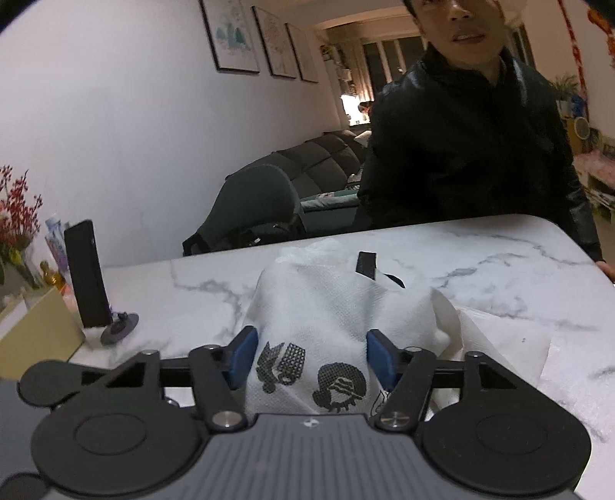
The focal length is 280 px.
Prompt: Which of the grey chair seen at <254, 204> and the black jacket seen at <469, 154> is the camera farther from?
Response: That would be the grey chair.

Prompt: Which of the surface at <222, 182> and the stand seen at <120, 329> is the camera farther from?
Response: That would be the surface at <222, 182>.

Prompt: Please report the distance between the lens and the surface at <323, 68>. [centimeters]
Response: 303.2 cm.

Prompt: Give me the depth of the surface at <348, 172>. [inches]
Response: Around 93.9 in.

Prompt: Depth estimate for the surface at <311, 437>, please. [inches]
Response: 2.0 in, roughly.

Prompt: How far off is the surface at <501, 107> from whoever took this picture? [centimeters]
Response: 36.4 cm or so.

